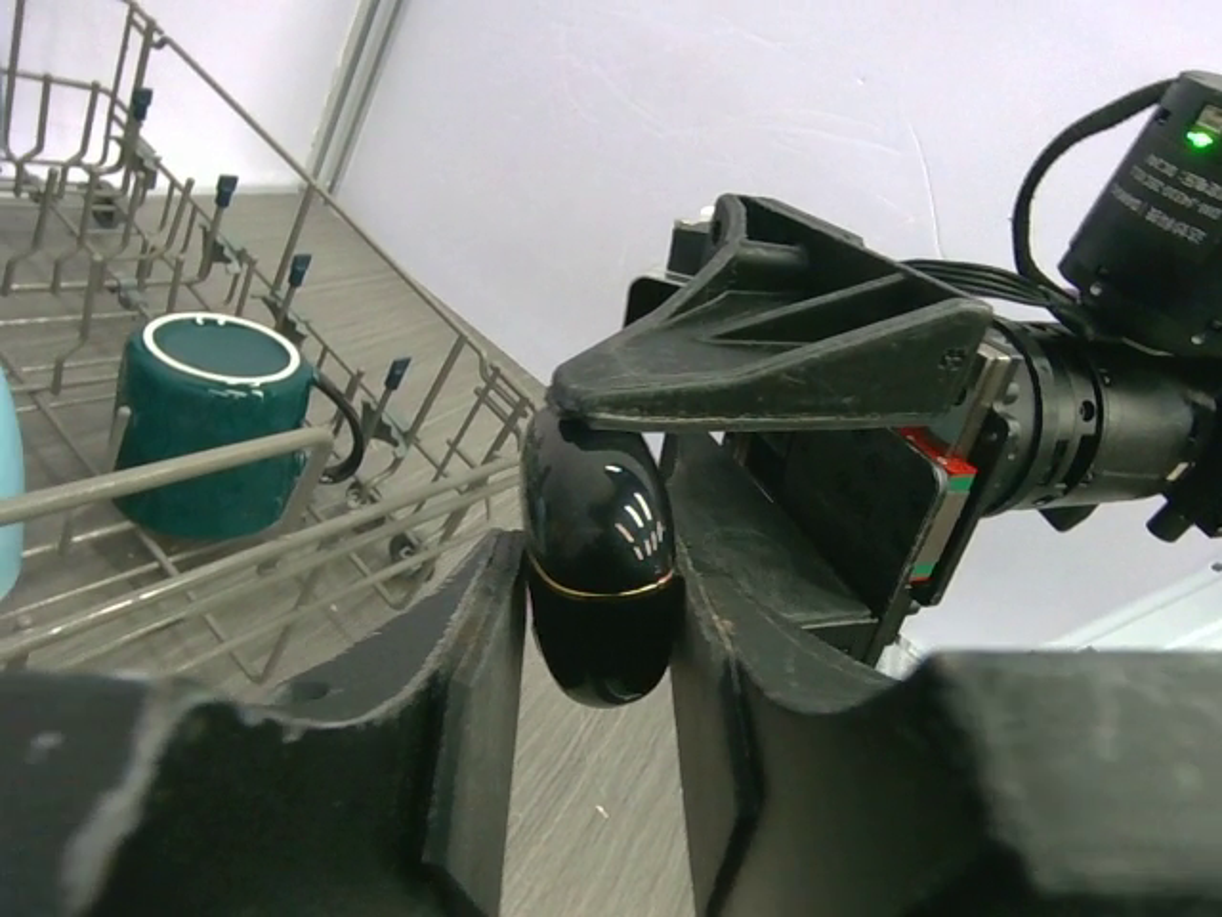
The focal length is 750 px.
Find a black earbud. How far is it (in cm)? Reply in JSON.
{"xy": [596, 511], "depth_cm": 11.2}
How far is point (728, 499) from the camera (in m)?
0.197
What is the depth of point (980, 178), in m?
0.603
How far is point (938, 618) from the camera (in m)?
0.738
